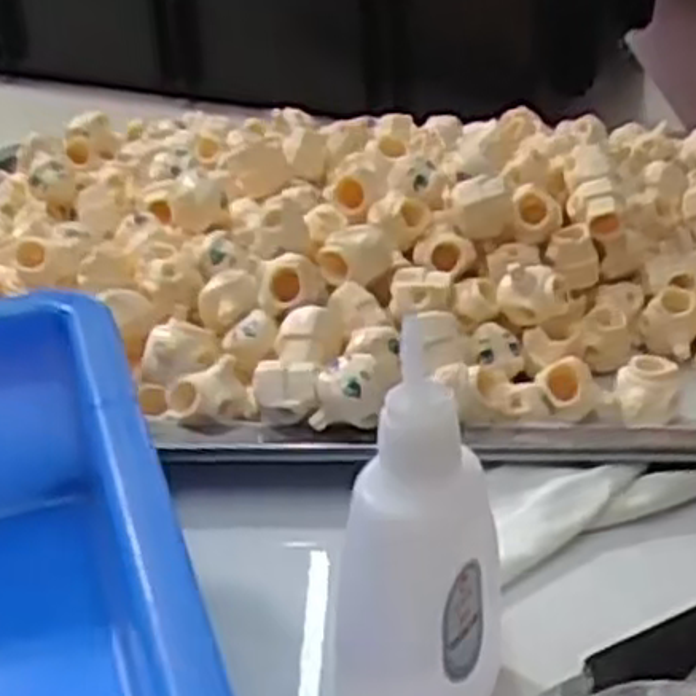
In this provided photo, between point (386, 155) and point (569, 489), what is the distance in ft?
0.525

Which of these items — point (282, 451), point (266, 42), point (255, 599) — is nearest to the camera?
point (255, 599)

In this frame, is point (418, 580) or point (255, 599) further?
point (255, 599)

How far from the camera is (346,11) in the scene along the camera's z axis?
1.976 ft

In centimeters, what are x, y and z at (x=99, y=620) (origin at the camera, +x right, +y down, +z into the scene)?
(-6.0, 6.6, 26.7)

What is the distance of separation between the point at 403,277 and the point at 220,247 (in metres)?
0.062

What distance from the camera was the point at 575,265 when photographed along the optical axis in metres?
0.371

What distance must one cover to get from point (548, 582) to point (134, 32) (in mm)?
474

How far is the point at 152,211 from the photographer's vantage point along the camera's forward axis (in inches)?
16.29

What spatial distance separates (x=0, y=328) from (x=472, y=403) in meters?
0.132

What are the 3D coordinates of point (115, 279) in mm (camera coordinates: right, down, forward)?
(-80, -23, 381)

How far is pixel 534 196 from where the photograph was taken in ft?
1.241

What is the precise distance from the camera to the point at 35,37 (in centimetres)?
67.5

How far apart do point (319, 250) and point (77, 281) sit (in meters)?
0.085

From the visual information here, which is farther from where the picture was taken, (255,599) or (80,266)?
(80,266)

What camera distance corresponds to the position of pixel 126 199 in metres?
0.438

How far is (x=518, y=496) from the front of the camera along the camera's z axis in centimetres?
30.6

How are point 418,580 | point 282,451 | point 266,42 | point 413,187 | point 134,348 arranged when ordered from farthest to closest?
point 266,42 > point 413,187 > point 134,348 > point 282,451 > point 418,580

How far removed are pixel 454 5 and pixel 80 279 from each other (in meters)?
0.304

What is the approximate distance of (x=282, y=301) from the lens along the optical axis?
0.344 meters

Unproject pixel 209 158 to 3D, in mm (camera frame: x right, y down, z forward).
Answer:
(-57, -78, 461)

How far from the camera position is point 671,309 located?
370mm
